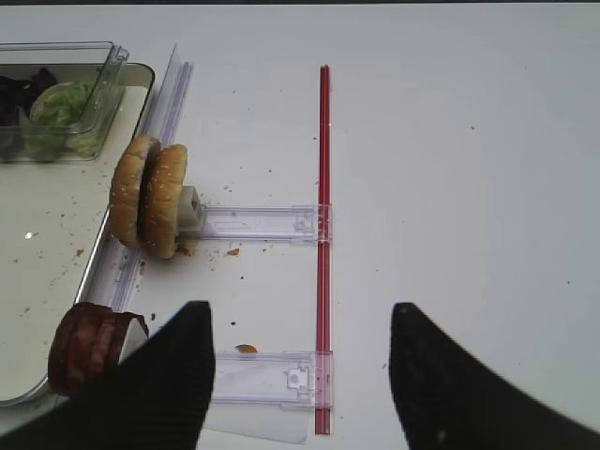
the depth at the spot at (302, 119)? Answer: 471 mm
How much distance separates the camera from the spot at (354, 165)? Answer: 430 mm
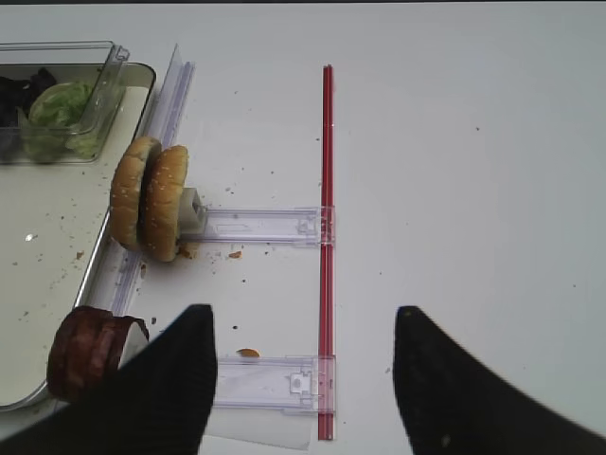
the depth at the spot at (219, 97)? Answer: 493 mm
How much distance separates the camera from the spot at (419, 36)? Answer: 548 mm
